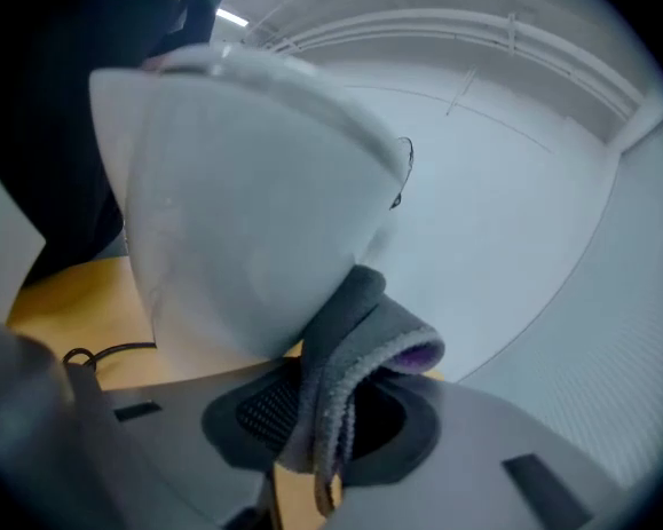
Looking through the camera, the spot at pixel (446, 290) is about 117 centimeters away.
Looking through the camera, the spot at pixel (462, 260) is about 110 centimeters away.
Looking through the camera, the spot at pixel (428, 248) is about 126 centimeters away.
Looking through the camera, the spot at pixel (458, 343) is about 105 centimeters away.
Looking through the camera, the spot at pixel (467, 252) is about 107 centimeters away.
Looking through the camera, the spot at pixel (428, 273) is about 126 centimeters away.
